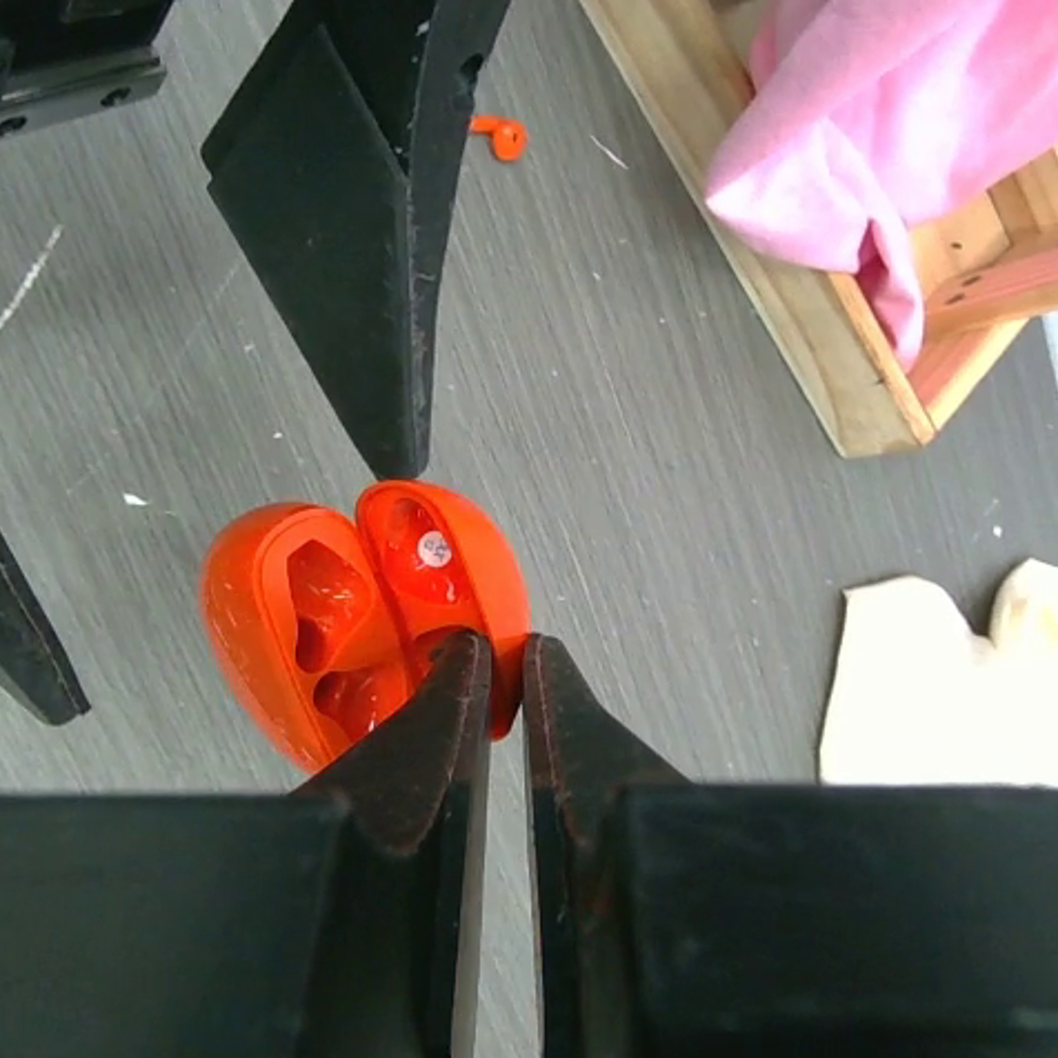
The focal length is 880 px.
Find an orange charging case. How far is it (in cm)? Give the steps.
Location: (332, 612)
Opposite edges: (215, 652), (525, 593)
Size in the image = sqrt((525 - 215)^2 + (652 - 593)^2) = 316 px
True size ≈ 5.1 cm
Distance from the camera = focal length * true size / size in the image = 880 * 5.1 / 316 = 14.2 cm
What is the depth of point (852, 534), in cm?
49.5
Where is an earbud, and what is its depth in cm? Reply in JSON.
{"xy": [510, 134], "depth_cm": 37.6}
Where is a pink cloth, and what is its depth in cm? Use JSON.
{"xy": [894, 105], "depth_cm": 41.0}
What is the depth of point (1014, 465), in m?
0.575
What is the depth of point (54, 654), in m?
0.129
